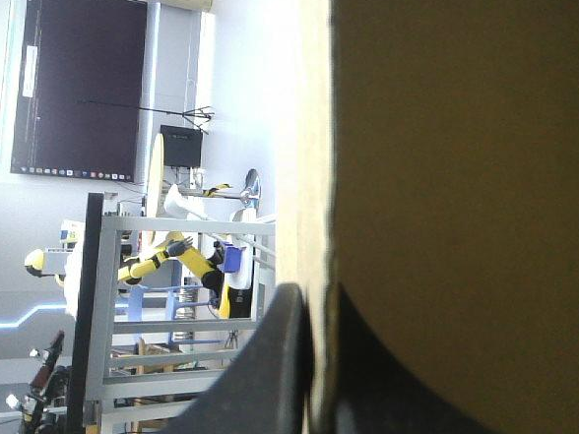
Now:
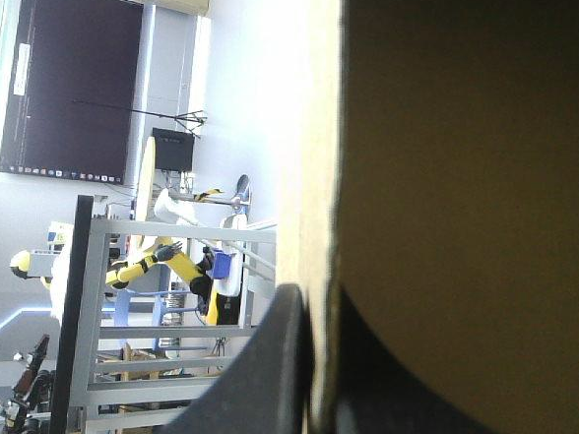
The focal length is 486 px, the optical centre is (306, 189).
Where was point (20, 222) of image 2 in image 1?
[33, 222]
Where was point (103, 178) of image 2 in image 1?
[114, 176]
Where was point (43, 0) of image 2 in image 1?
[48, 2]
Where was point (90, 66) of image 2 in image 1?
[96, 65]
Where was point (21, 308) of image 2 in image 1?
[36, 306]
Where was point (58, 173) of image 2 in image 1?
[69, 173]
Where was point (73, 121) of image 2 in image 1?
[82, 120]
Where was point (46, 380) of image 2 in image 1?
[62, 375]
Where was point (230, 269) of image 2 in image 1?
[241, 262]
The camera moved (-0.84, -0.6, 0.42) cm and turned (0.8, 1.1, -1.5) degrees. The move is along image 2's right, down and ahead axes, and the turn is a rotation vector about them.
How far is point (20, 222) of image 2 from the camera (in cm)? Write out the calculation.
Match in image 1: (33, 222)
Lens distortion: small
Without the rotation = (33, 222) rotated by (-0.8, -1.1, 1.5) degrees = (19, 222)
Parallax in x = 19 - 20 = -1 px, too small to triangulate
Estimated depth ≈ 520.0 cm
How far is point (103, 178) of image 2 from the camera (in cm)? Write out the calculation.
Match in image 1: (114, 176)
Lens distortion: small
Without the rotation = (114, 176) rotated by (-0.8, -1.1, 1.5) degrees = (104, 178)
Parallax in x = 104 - 103 = 1 px, too small to triangulate
Estimated depth ≈ 553.2 cm
